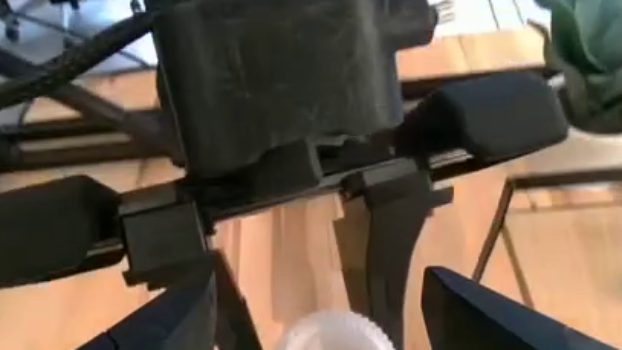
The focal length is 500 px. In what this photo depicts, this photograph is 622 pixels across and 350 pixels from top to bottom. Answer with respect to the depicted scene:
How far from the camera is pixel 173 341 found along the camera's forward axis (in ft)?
0.236

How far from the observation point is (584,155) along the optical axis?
1.545 ft

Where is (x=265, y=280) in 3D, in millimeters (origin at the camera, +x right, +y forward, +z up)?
(-44, 468, -101)

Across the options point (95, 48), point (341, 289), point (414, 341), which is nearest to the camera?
point (95, 48)

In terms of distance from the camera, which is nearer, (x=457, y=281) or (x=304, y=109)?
(x=457, y=281)

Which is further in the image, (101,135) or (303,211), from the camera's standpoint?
(101,135)

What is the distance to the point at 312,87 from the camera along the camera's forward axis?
12.0 centimetres

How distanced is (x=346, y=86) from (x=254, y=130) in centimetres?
2.4

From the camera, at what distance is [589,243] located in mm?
301

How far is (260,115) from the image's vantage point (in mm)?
119

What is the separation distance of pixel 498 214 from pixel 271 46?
24.7 cm

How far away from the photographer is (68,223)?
130mm

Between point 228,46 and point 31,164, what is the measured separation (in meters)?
0.574

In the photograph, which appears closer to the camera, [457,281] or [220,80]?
[457,281]

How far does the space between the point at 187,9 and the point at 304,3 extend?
27mm

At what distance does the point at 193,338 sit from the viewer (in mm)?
82

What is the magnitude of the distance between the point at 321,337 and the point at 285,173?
4.7 cm

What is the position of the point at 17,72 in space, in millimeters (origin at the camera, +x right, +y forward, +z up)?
(-296, 484, 103)

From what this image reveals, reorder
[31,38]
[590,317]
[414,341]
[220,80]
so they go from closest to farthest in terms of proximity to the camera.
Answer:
[220,80] < [590,317] < [414,341] < [31,38]

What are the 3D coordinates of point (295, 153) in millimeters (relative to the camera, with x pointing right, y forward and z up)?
(-5, 144, 6)

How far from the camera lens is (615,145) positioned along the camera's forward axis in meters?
0.458

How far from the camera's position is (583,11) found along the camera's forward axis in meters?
0.431

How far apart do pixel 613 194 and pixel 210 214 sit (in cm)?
28.1
